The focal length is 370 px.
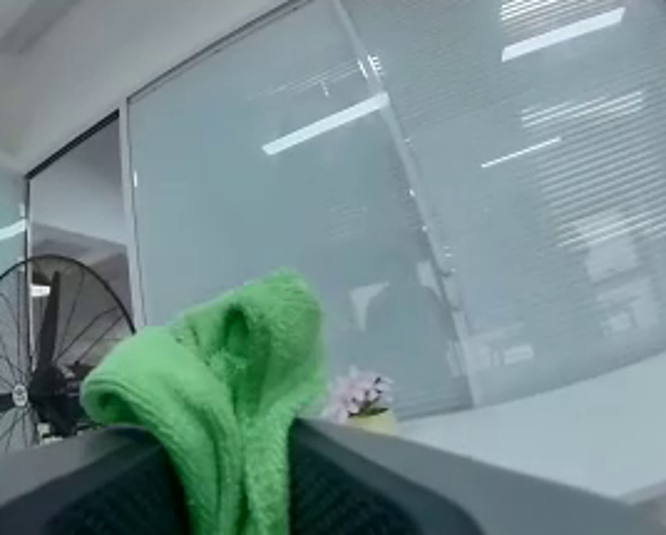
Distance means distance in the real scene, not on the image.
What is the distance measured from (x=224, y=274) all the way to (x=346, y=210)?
1.505 ft

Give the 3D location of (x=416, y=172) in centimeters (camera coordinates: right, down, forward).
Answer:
(24.3, -26.6, 107.4)

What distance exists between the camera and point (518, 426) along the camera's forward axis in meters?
0.729

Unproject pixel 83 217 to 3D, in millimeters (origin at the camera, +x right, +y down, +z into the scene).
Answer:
(-1206, -234, 1544)

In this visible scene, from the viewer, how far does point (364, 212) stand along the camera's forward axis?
1.112 metres

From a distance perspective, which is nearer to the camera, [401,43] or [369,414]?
[369,414]

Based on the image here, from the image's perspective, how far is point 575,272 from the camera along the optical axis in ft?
3.029

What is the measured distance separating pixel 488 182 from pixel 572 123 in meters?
0.297

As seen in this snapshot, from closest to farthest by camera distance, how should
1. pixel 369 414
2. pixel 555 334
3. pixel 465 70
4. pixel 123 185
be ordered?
1. pixel 369 414
2. pixel 555 334
3. pixel 465 70
4. pixel 123 185

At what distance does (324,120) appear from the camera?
3.858 feet

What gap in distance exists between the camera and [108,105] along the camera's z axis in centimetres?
148.7

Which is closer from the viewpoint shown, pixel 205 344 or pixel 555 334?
pixel 205 344

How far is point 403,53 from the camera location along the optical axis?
1122 mm

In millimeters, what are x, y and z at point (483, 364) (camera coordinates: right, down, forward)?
(391, 249, 971)

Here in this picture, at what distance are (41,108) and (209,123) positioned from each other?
138.5 centimetres

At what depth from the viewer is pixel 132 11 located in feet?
5.028

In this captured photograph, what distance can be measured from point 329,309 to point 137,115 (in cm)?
120.7

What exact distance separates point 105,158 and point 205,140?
0.648 m

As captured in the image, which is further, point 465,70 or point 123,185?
point 123,185

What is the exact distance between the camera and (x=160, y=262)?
1.304m

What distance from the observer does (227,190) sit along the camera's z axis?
1.254 metres

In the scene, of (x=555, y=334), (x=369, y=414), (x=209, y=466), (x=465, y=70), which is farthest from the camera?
(x=465, y=70)

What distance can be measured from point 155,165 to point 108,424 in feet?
4.945
